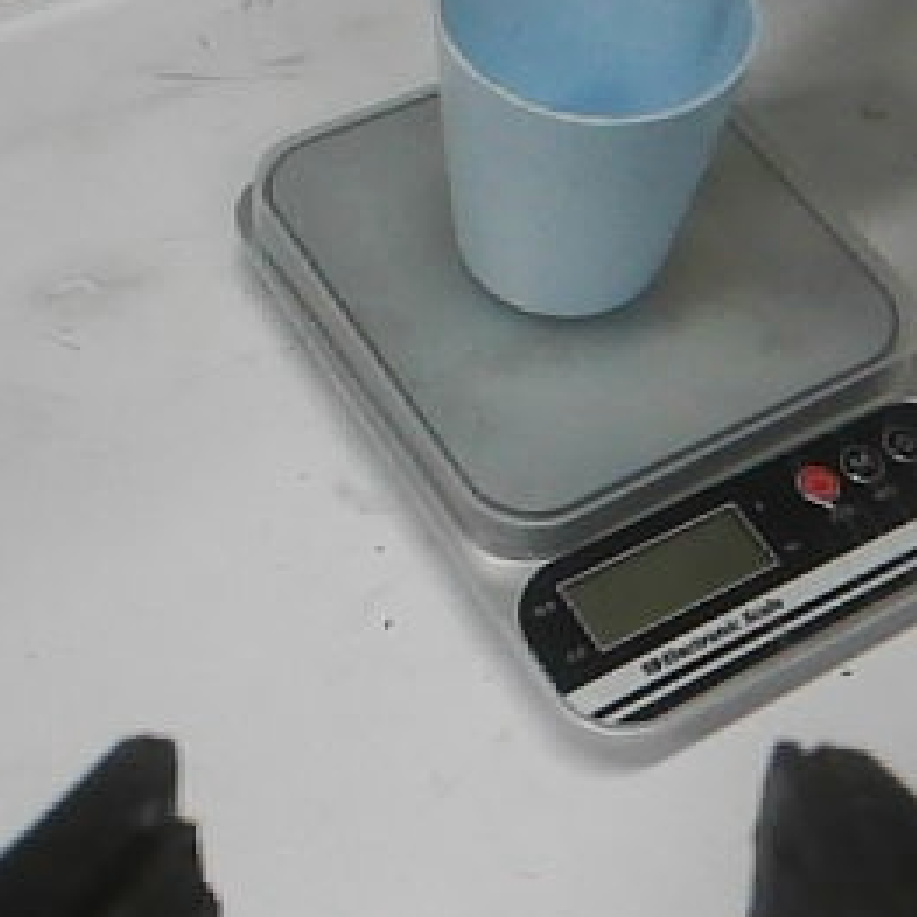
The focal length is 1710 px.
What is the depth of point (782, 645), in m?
0.420
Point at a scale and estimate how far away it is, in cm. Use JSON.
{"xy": [715, 484], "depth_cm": 43.8}
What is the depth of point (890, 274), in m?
0.468
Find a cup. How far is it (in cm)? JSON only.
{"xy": [596, 29], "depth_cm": 43.4}
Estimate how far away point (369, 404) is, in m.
0.444
